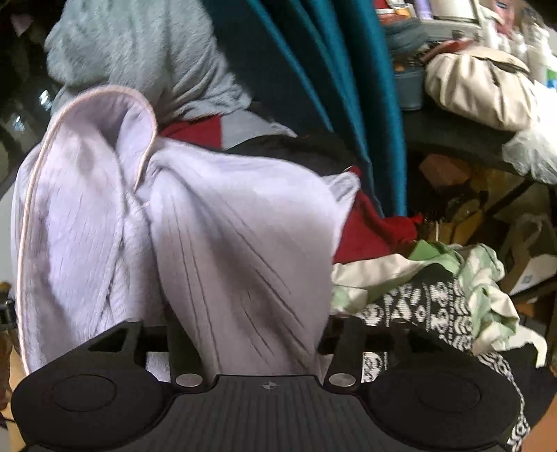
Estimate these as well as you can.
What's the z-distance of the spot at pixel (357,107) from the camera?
293 mm
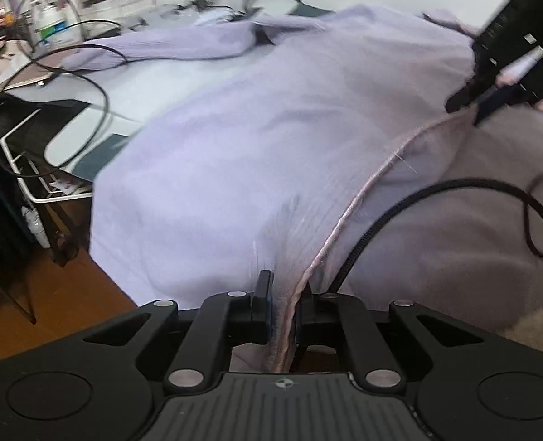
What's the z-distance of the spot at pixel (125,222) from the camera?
253 mm
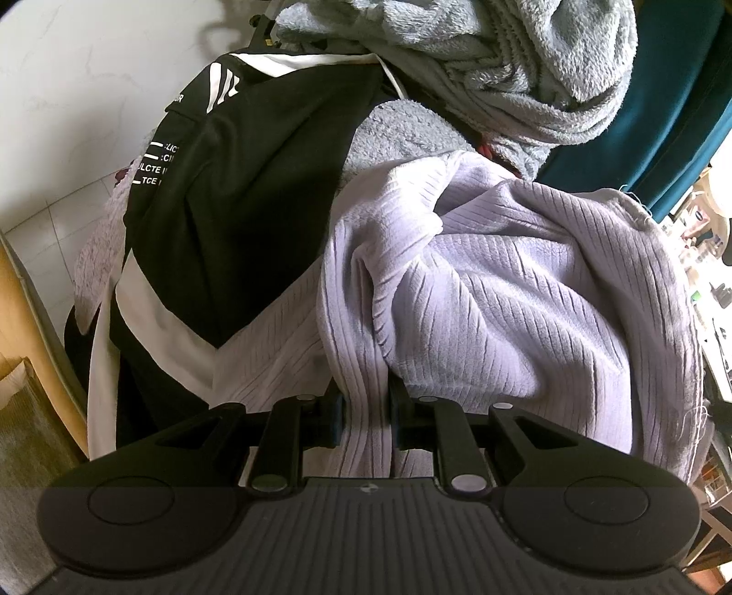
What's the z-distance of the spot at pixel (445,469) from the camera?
65 mm
